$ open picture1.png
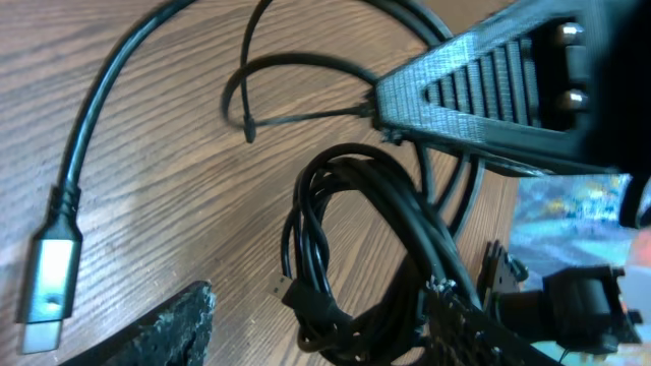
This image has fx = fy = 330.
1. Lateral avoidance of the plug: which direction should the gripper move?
right
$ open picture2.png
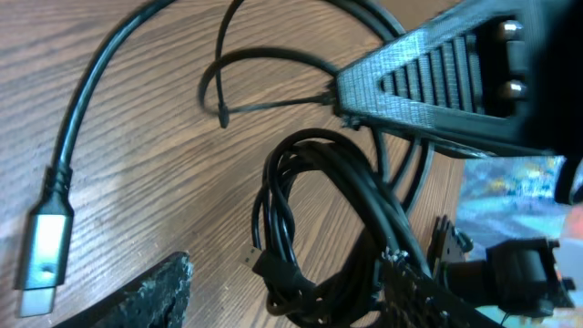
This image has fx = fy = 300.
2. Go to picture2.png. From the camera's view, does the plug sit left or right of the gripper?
left
